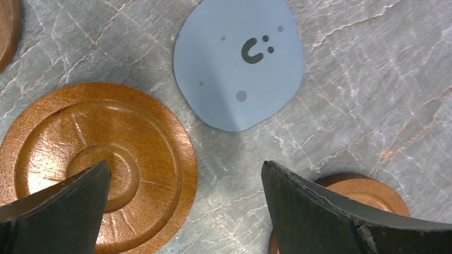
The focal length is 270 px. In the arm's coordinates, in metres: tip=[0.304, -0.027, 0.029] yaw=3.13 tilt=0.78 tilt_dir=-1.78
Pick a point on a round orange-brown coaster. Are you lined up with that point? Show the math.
Round orange-brown coaster: at (356, 186)
Spot straight below the gripper: (182, 162)
Error right in the picture ≈ 0.119 m
Error up in the picture ≈ -0.023 m
Picture right, in the arm's axes = (cos(yaw), sin(yaw)) = (cos(3.13), sin(3.13)) = (-1.000, 0.012)
Picture up, in the arm's axes = (-sin(yaw), cos(yaw)) = (-0.012, -1.000)
Move = error right * picture right + error up * picture up = 0.119 * (-1.000, 0.012) + (-0.023) * (-0.012, -1.000) = (-0.119, 0.024) m
Goal = tip + move = (0.304, -0.027) + (-0.119, 0.024) = (0.185, -0.003) m
Length of the move = sqrt((-0.119)^2 + 0.024^2) = 0.121 m
Lined up (within 0.02 m)? 0.121 >= 0.02, so no
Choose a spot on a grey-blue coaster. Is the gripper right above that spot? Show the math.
Grey-blue coaster: at (238, 58)
Spot straight below the gripper: (182, 162)
Error right in the picture ≈ 0.036 m
Error up in the picture ≈ 0.061 m
Picture right, in the arm's axes = (cos(yaw), sin(yaw)) = (cos(3.13), sin(3.13)) = (-1.000, 0.012)
Picture up, in the arm's axes = (-sin(yaw), cos(yaw)) = (-0.012, -1.000)
Move = error right * picture right + error up * picture up = 0.036 * (-1.000, 0.012) + 0.061 * (-0.012, -1.000) = (-0.037, -0.061) m
Goal = tip + move = (0.304, -0.027) + (-0.037, -0.061) = (0.267, -0.088) m
Length of the move = sqrt((-0.037)^2 + (-0.061)^2) = 0.071 m
Lined up (within 0.02 m)? 0.071 >= 0.02, so no
